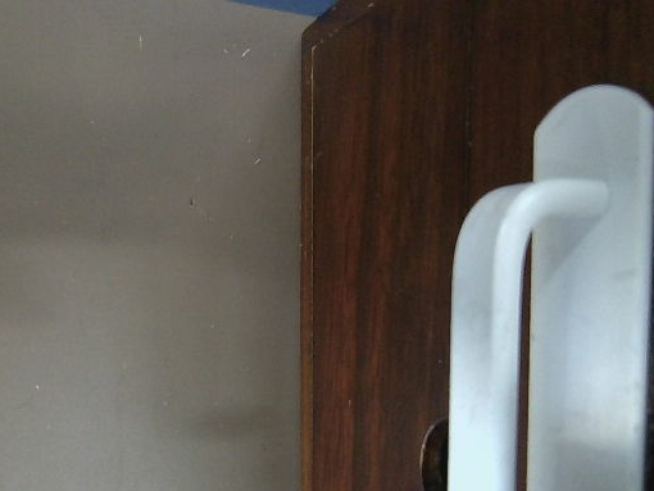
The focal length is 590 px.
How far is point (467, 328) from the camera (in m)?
0.121
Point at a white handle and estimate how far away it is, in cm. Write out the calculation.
Pixel: (585, 205)
Edges: (452, 348), (645, 353)
Apparent size = √((645 − 452)² + (353 − 348)²) = 193 px
Real size ≈ 3.9 cm
Distance = focal length × real size / apparent size = 590 × 3.9 / 193 = 11.9 cm
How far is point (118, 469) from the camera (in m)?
0.252
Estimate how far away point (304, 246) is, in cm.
27.3
